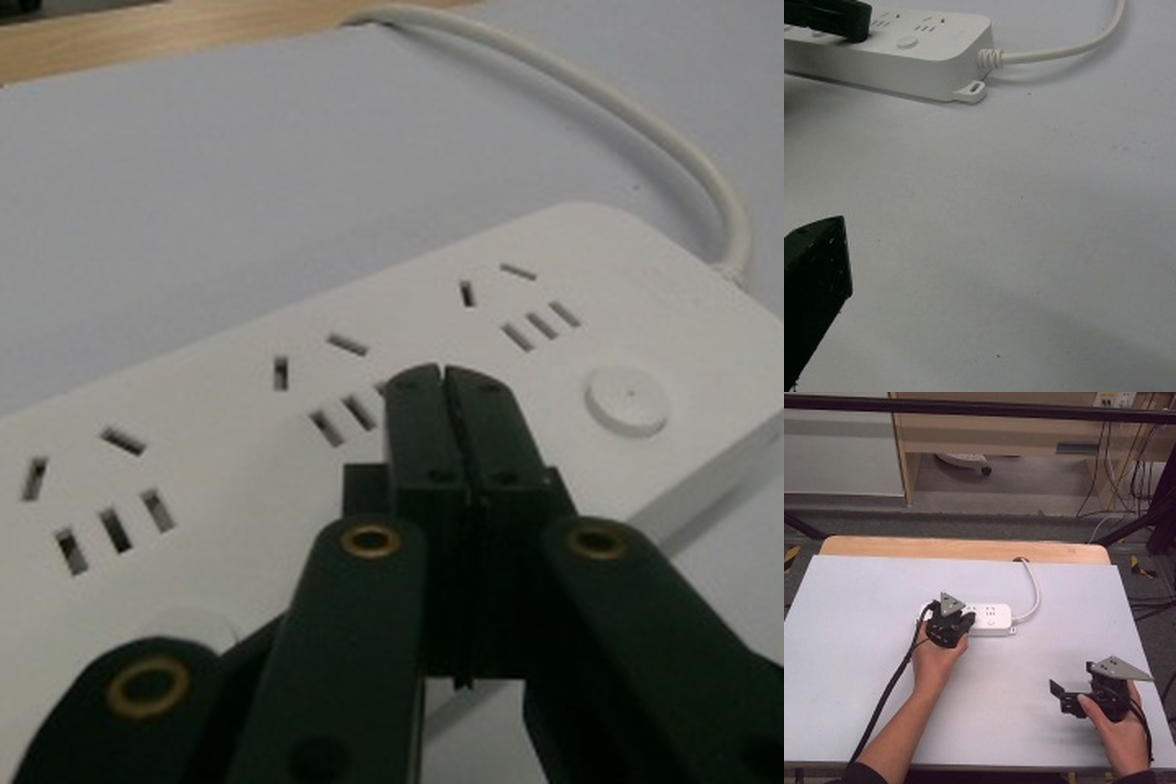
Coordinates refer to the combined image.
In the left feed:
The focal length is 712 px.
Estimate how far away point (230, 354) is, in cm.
12.5
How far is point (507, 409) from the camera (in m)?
0.09
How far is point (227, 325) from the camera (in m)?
0.17
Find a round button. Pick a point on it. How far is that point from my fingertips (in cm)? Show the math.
Where the fingertips would meet: at (429, 440), depth ≈ 11.4 cm
Round button: at (628, 397), depth ≈ 12.4 cm
Ahead = object depth - fingertip depth = 12.4 - 11.4 = 1.0 cm
Right of the fingertips ≈ 3.6 cm
Down from the fingertips ≈ -0.7 cm
Distance = √(ahead² + right² + down²) = √(1.0² + 3.6² + (-0.7)²) = 3.8 cm
